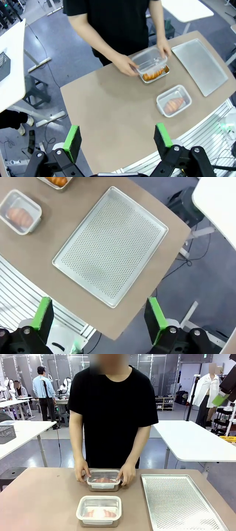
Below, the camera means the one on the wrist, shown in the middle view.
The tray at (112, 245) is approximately 308 millimeters in width.
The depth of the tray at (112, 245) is 647 millimeters.
